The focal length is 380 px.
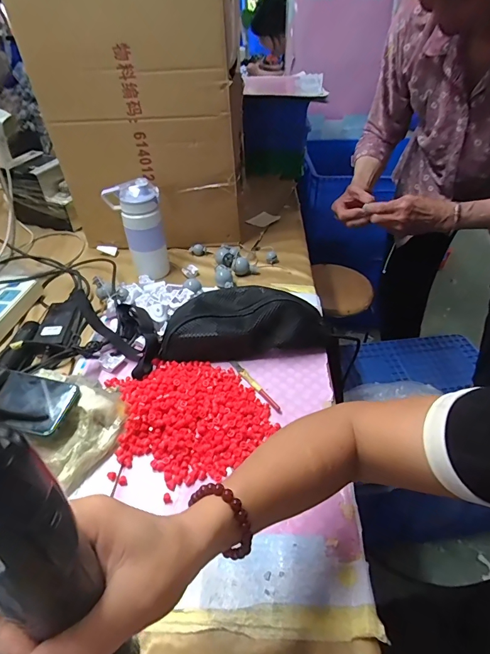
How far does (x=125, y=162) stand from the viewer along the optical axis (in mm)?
816

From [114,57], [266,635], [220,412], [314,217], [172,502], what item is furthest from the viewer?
[314,217]

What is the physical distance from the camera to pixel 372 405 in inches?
14.22

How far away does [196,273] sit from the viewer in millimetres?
815

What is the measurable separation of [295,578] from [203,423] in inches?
7.86

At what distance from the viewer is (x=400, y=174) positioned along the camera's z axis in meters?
1.239

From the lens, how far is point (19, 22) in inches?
27.42

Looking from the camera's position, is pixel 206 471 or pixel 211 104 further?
pixel 211 104

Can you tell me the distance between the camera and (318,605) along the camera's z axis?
0.364m

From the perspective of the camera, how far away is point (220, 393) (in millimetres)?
537

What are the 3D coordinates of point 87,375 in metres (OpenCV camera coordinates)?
(-0.247, 0.076, 0.596)

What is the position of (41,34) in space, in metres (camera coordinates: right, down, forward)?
(-0.377, -0.540, 0.706)

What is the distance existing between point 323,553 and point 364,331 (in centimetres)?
154.7

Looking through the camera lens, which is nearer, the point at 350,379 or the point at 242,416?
the point at 242,416

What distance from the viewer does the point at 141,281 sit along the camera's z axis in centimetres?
78.0

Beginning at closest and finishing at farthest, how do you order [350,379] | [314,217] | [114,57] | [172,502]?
[172,502] < [114,57] < [350,379] < [314,217]

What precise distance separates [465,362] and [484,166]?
0.643 m

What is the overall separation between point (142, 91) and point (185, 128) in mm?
101

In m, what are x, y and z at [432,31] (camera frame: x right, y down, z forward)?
(0.376, -0.593, 0.765)

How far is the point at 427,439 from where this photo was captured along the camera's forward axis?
28.5 centimetres

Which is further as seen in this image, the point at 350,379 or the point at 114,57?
the point at 350,379

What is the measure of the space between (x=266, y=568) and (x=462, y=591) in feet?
0.943

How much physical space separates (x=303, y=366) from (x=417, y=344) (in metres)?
0.853
